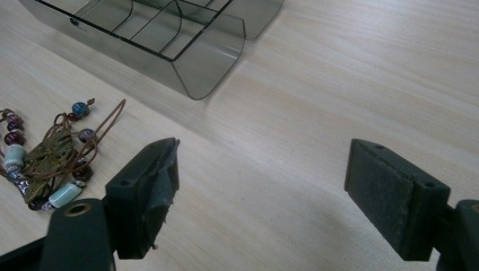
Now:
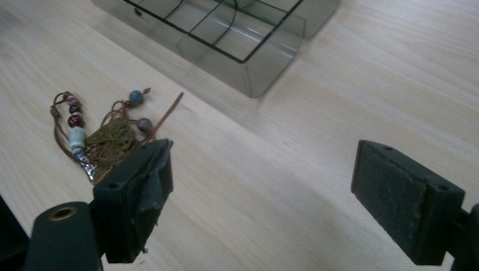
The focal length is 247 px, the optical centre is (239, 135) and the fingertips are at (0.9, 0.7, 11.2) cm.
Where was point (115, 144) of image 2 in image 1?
[52, 157]
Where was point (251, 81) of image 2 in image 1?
[185, 80]
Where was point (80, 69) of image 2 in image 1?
[25, 86]
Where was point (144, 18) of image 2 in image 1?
[82, 28]
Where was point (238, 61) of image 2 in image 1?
[169, 60]
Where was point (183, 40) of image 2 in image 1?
[123, 47]
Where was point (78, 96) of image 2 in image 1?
[20, 113]
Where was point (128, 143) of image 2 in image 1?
[65, 155]
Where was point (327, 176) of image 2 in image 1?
[273, 172]
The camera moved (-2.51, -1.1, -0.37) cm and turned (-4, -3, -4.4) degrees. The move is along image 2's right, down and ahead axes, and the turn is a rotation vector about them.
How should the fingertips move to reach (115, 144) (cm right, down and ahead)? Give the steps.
Match in image 1: (52, 157)
Lens distortion: small
With the camera's turn undone = (52, 157) rotated by (4, 3, 4.4) degrees = (71, 126)
Shift in x = 71 - 115 = -44 px
Pixels from centre = 71 - 239 = -168 px
Depth = (focal length · move right - pixels from centre · move ahead) / shift = (247 · (-2.51) - (-168) · (-0.37)) / (-44) = (-619.97 - 62.16) / (-44) = -682.13 / (-44) = 15.5 cm
Right of the camera = (x - centre x) · depth / focal length = (115 - 239) · 15.5 / 247 = -7.8 cm
Down from the camera = (y - centre y) · depth / focal length = (144 - 135) · 15.5 / 247 = 0.6 cm
Offset = (right, down, depth) - fingertips = (-7.8, 0.6, 15.5) - (0.9, 0.7, 11.2) = (-8.7, -0.1, 4.3) cm
Would closing now pinch that exact spot? no
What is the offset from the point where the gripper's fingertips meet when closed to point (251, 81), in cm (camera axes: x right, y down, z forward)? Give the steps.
Match in image 1: (185, 80)
Lens distortion: small
With the camera's turn undone = (185, 80) rotated by (4, 3, 4.4) degrees = (203, 59)
Shift in x = 203 - 251 = -48 px
Pixels from centre = 203 - 239 = -36 px
Depth = (focal length · move right - pixels from centre · move ahead) / shift = (247 · (-2.51) - (-36) · (-0.37)) / (-48) = (-619.97 - 13.32) / (-48) = -633.29 / (-48) = 13.2 cm
Right of the camera = (x - centre x) · depth / focal length = (251 - 239) · 13.2 / 247 = 0.6 cm
Down from the camera = (y - centre y) · depth / focal length = (81 - 135) · 13.2 / 247 = -2.9 cm
Offset = (right, down, depth) - fingertips = (0.6, -2.9, 13.2) - (0.9, 0.7, 11.2) = (-0.3, -3.6, 2.0) cm
Would closing now pinch that exact spot? no
